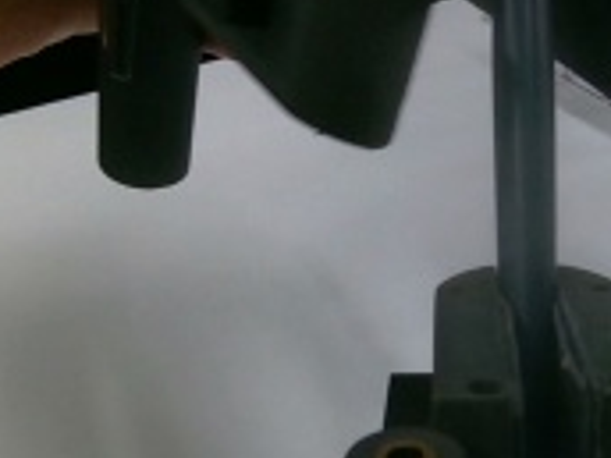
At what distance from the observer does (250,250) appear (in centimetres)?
31.8

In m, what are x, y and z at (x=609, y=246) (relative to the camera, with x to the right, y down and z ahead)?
(0.107, 0.006, 0.259)

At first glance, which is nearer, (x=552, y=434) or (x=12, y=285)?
(x=552, y=434)

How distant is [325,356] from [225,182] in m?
0.143

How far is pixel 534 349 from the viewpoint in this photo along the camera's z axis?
82 mm

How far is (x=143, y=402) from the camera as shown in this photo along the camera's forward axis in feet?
0.839

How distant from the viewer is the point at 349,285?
11.04 inches

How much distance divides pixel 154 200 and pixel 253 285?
0.097 meters

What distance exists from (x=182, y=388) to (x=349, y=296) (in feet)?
0.209

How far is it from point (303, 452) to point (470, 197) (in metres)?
0.137

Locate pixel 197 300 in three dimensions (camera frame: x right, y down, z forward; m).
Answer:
(-0.038, 0.027, 0.297)

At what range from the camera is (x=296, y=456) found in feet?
0.717

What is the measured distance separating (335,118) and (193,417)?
170 millimetres

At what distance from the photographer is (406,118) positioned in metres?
0.384

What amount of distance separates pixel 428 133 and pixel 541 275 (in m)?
0.290

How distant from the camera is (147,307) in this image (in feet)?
0.990

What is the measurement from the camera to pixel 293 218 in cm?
33.1

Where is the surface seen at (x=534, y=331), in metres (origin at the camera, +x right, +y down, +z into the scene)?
(0.025, 0.011, 0.081)

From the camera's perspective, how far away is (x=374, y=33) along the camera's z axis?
89 mm
